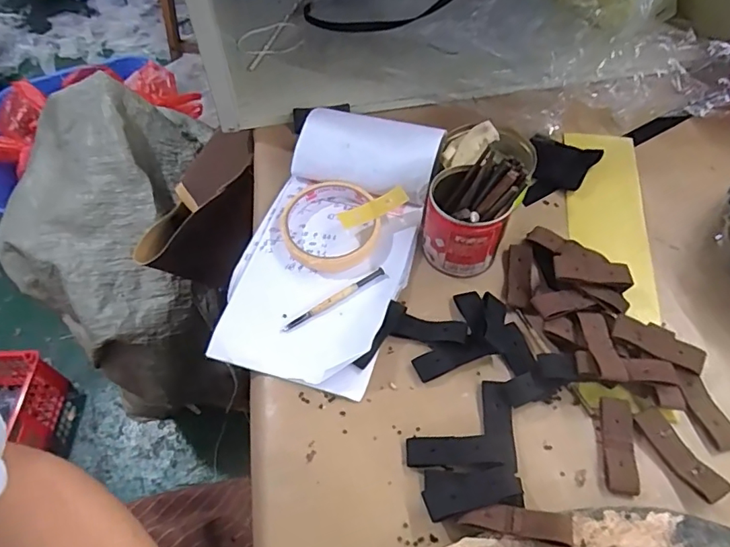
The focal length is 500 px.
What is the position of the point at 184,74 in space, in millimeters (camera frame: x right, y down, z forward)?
(-660, -726, 1790)

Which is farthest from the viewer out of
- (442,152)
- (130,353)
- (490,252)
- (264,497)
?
(130,353)

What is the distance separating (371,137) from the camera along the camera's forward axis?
46.1 cm

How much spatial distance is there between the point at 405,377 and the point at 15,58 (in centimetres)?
267.7

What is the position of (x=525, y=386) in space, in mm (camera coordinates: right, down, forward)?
(113, 81, 363)

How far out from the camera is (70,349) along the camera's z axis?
1195 millimetres

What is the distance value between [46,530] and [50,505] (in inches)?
0.63

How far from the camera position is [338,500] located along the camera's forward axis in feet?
1.072

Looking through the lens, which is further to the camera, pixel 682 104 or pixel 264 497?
pixel 682 104

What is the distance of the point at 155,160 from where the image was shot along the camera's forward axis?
0.916 m

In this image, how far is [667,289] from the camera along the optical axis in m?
0.420

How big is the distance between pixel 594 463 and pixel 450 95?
0.404 m

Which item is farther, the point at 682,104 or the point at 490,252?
the point at 682,104

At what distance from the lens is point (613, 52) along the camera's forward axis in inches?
20.17

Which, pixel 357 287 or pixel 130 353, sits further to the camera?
pixel 130 353

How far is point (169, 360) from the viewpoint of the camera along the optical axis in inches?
32.78

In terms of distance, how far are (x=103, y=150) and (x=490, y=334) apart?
2.592 ft

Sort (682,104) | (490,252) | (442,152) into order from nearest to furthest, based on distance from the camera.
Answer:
(490,252), (442,152), (682,104)

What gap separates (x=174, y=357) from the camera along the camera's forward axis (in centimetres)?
82.9

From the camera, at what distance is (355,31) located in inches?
23.46

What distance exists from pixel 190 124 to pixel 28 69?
166.5 cm

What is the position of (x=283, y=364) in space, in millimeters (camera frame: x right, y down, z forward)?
(-62, 69, 377)

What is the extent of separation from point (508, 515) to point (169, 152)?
2.805 feet
